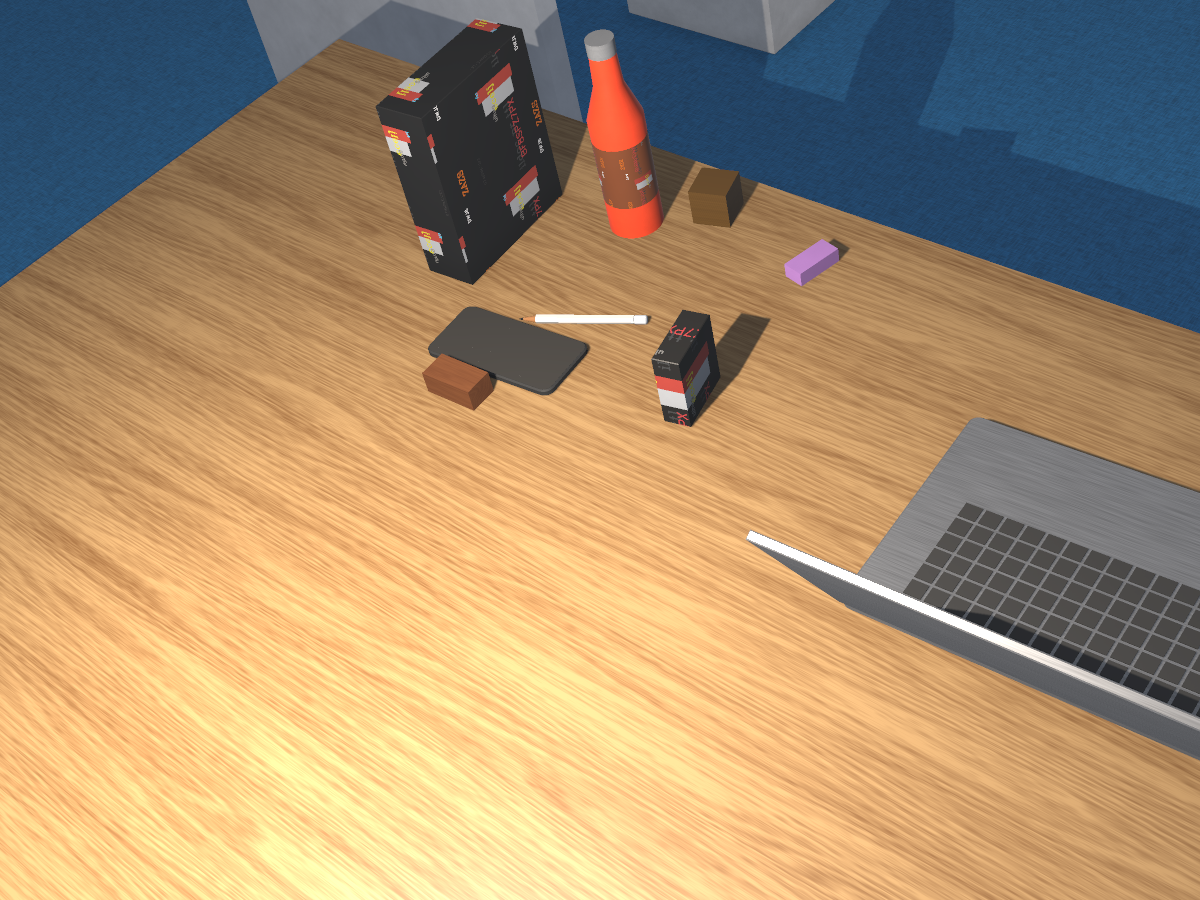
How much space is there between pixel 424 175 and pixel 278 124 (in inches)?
18.14

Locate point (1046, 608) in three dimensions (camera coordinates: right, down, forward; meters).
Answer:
(0.359, 0.128, 1.302)

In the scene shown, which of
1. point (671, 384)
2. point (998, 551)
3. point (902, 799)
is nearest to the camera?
point (902, 799)

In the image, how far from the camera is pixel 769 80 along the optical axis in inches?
117.16

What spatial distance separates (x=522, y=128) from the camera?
1.72 metres

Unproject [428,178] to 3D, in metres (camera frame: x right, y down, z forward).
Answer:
(-0.175, -0.277, 1.650)

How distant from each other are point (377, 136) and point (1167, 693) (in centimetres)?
117.0

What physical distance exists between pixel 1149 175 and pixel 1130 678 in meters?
1.57

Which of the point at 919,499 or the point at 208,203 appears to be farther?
the point at 208,203

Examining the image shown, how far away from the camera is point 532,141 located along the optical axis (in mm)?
1745

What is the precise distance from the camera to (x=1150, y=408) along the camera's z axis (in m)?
1.45

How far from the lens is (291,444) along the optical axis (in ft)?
5.31

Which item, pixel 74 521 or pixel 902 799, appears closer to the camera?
pixel 902 799

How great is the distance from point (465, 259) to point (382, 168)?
0.27m

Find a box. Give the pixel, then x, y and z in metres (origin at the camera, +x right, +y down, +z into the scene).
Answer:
(472, 149), at (-0.131, -0.310, 1.666)

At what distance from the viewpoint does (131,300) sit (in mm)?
1832

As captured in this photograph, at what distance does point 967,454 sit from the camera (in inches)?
56.35

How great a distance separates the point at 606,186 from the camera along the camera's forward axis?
170.7 cm
